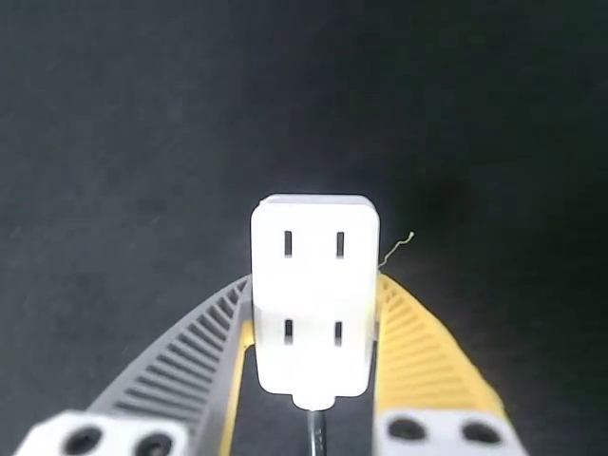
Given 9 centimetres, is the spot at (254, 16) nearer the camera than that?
No.
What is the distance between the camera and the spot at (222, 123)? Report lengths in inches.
5.6
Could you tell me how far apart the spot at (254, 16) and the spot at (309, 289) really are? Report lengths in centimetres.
8.5
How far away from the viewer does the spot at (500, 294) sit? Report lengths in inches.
5.4
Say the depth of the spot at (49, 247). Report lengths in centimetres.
16.3
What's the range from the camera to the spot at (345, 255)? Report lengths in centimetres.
10.8
